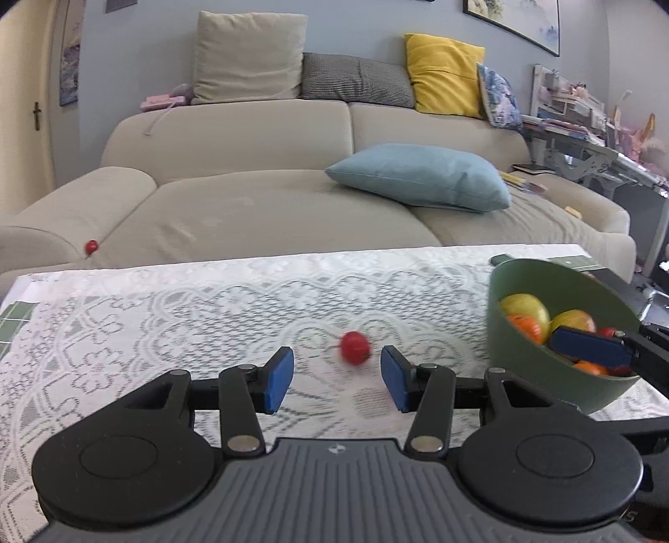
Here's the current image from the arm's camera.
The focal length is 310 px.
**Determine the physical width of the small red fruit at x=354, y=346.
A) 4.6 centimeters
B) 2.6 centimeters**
B

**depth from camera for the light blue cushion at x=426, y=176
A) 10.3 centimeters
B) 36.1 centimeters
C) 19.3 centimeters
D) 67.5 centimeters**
D

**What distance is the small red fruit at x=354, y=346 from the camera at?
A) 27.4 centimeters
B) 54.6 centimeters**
A

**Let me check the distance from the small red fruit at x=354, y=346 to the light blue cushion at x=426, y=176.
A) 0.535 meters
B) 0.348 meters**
A

